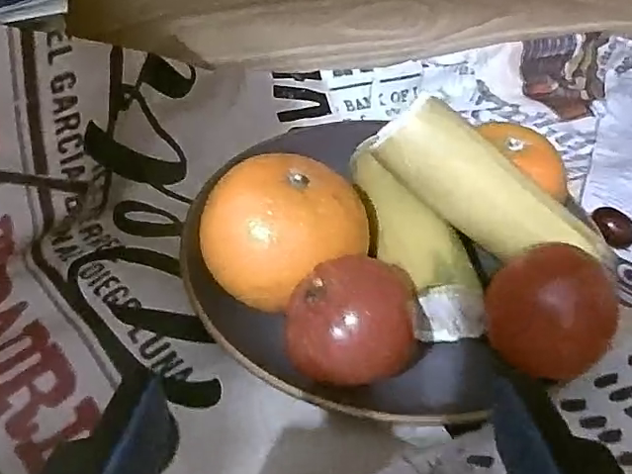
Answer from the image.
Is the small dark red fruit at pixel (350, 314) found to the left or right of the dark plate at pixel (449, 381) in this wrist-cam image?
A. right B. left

B

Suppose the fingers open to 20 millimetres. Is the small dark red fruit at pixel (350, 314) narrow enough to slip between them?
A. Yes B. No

B

